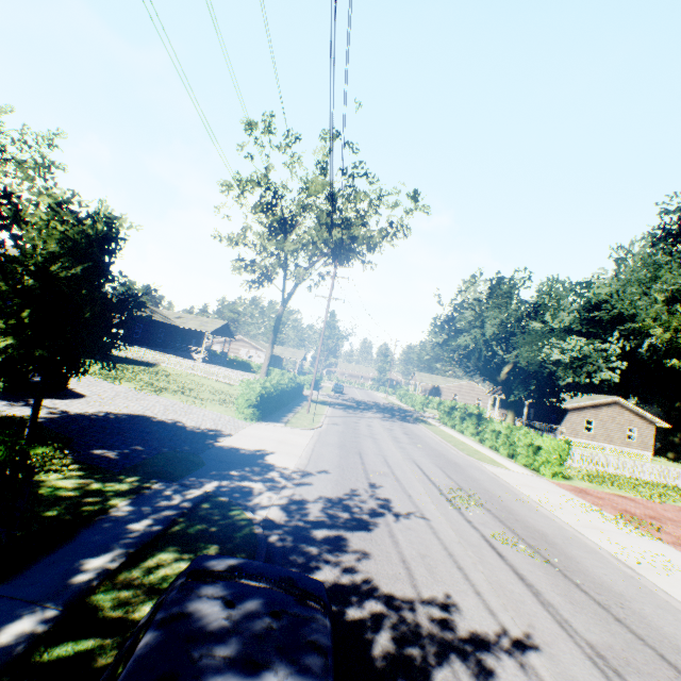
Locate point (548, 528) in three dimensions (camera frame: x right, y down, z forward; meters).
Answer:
(6.54, 5.91, 10.71)

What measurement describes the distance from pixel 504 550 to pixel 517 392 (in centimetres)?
1814

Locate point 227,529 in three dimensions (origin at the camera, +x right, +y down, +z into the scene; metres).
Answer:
(-2.29, 3.82, 6.89)

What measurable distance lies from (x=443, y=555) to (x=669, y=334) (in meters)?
50.2

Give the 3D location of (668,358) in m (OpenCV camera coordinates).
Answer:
(42.45, 2.27, 44.03)

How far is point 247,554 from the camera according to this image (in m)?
6.14

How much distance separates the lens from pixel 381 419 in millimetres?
31188

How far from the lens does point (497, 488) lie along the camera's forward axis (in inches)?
565

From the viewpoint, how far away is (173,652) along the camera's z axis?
220 cm

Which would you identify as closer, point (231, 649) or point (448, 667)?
point (231, 649)

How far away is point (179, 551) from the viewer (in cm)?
586

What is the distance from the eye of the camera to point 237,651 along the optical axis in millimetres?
2299

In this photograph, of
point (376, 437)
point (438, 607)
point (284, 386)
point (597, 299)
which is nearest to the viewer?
point (438, 607)

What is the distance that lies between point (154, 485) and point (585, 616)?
9456 mm

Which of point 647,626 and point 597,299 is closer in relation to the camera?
point 647,626

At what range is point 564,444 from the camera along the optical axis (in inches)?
749

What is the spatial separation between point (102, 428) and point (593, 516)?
58.9 feet

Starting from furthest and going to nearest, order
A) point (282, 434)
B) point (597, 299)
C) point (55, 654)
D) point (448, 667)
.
point (597, 299), point (282, 434), point (448, 667), point (55, 654)

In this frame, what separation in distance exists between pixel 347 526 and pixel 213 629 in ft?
20.9

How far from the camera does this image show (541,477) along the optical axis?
719 inches

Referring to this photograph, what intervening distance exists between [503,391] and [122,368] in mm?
28754

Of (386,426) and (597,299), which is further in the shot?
(597,299)

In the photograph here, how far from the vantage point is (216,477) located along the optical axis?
31.7 ft
